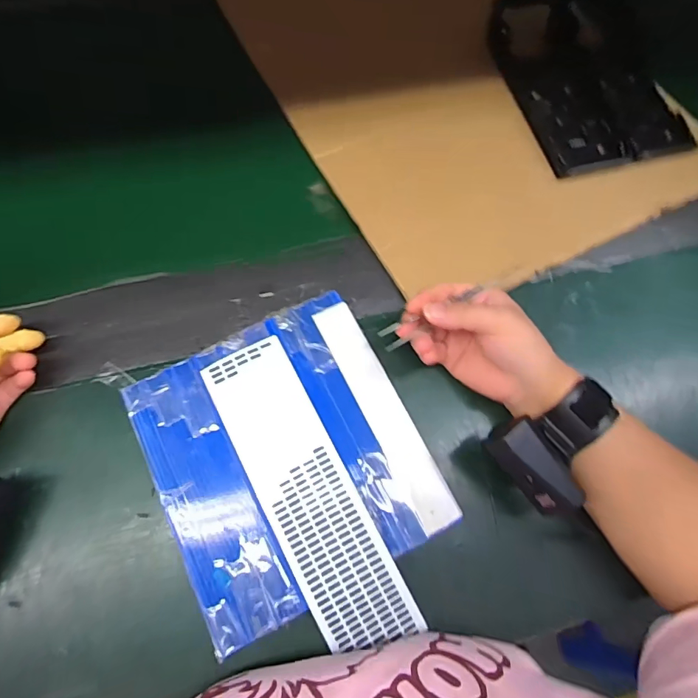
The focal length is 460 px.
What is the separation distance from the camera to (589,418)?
1.033ft

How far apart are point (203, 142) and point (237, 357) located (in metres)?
0.413

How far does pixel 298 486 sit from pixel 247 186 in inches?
19.77

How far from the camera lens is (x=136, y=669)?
30.6 cm

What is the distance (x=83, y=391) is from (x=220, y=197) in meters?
0.409

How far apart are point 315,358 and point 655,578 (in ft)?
0.939

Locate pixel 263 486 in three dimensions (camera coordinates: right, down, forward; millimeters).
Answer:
(-62, 101, 336)

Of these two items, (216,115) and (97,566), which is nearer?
(97,566)

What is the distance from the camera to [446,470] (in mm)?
361

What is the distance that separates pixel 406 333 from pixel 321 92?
461mm

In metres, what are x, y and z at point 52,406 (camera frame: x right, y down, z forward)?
(-0.230, 0.045, 0.355)

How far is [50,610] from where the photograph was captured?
314 mm

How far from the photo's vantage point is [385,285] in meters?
0.400

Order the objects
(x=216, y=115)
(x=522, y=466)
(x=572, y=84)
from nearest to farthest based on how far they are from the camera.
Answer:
1. (x=522, y=466)
2. (x=572, y=84)
3. (x=216, y=115)

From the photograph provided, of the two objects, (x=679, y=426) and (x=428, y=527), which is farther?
(x=679, y=426)

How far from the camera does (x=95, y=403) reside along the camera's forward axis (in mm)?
356

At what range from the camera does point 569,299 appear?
41.4 cm

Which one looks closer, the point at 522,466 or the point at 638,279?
the point at 522,466

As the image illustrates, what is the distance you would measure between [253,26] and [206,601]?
64.0 centimetres

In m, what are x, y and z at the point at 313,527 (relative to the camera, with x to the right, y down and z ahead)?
(-0.026, 0.129, 0.331)

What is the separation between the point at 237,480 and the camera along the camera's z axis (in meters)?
0.339

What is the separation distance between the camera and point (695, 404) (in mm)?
394

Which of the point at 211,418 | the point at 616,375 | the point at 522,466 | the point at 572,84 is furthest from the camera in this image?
the point at 572,84
